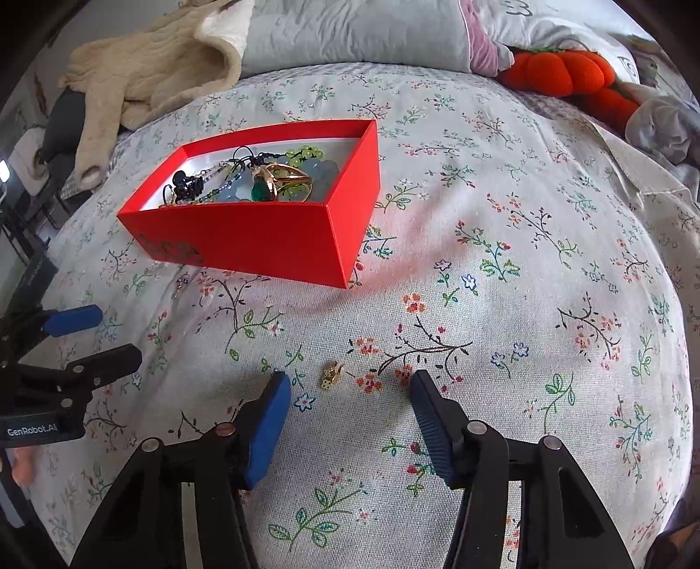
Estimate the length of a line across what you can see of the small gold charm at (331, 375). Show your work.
Physical size ≈ 1.3 cm
Opposite edges: (327, 389), (336, 362)
Size in pixels = √((336 - 327)² + (389 - 362)²) = 28 px
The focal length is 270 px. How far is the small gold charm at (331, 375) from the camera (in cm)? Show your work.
Distance from the camera = focal length · physical size / size in pixels = 270 · 1.3 / 28 = 12.5 cm
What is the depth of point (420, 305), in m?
0.131
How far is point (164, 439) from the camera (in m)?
0.103
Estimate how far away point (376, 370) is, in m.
0.121
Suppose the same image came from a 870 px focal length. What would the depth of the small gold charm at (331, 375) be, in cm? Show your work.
Distance from the camera = focal length · physical size / size in pixels = 870 · 1.3 / 28 = 40.4 cm
